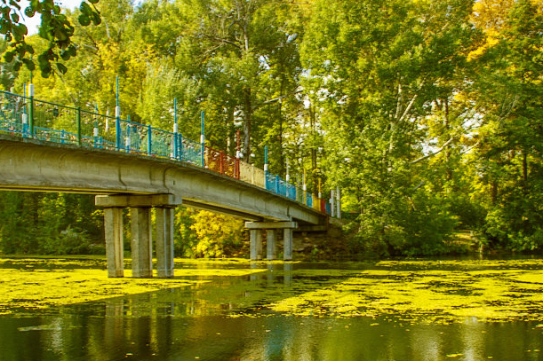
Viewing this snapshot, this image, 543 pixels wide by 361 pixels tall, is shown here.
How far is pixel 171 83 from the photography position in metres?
35.2

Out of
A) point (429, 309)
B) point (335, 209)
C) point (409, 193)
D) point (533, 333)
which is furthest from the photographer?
point (335, 209)

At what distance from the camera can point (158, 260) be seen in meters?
21.4

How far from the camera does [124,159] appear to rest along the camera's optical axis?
18883 mm

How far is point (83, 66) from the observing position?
145 ft

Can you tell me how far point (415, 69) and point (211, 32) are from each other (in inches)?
643

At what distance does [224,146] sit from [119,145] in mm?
23560

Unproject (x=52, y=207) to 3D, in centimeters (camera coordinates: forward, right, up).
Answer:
(3896, -1307, -161)

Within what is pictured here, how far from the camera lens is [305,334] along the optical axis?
10305 mm

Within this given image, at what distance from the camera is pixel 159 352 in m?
9.04

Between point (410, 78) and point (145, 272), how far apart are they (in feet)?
57.0

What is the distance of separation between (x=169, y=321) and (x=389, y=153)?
21.3 m

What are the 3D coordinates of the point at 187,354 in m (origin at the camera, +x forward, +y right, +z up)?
(8.87, -1.15, -2.40)

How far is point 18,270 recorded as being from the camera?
77.9 feet

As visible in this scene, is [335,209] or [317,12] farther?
[335,209]

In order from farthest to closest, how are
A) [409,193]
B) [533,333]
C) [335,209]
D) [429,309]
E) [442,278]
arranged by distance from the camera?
[335,209]
[409,193]
[442,278]
[429,309]
[533,333]

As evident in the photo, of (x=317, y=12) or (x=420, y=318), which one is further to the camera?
(x=317, y=12)

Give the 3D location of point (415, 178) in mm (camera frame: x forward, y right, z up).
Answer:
(32020, 7073, 70)

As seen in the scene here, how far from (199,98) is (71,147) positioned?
75.6 ft

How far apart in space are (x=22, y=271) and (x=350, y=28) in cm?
1884

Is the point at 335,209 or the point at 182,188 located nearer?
the point at 182,188

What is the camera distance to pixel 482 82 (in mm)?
32791

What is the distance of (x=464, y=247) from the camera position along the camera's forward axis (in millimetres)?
35223
